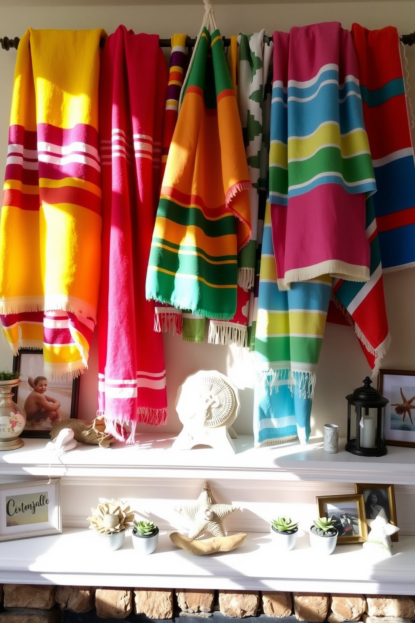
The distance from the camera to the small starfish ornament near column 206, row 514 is 155 cm.
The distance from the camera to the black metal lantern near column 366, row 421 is 156 cm.
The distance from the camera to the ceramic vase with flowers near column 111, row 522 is 154 cm.
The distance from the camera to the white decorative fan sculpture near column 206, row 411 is 157 cm.
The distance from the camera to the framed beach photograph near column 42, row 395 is 170 cm.
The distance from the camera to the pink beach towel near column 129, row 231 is 159 cm.
